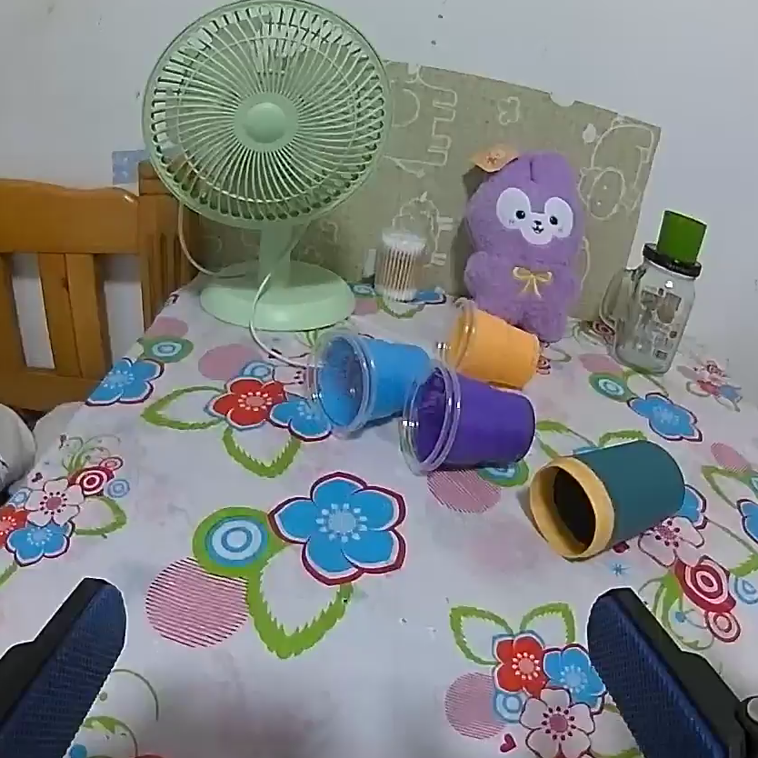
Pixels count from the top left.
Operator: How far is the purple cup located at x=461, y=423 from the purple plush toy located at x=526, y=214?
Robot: 0.336 meters.
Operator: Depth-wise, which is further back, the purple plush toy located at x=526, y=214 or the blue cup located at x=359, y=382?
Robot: The purple plush toy.
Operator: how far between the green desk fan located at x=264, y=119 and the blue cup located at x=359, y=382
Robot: 0.230 meters.
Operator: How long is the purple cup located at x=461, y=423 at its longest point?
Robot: 0.100 meters.
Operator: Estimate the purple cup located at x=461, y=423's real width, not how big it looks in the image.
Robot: 0.065 meters.
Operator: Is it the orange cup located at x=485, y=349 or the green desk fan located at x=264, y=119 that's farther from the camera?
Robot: The orange cup.
